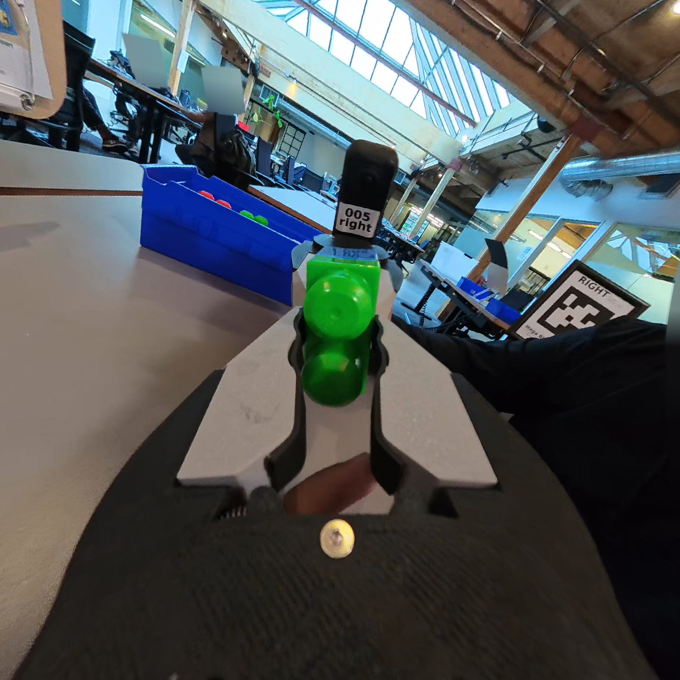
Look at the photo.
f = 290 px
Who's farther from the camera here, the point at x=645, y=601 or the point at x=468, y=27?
the point at x=468, y=27
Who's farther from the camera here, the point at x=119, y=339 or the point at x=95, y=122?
the point at x=95, y=122
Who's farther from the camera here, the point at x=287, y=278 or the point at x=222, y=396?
the point at x=287, y=278
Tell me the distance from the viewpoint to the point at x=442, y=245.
3.738 m
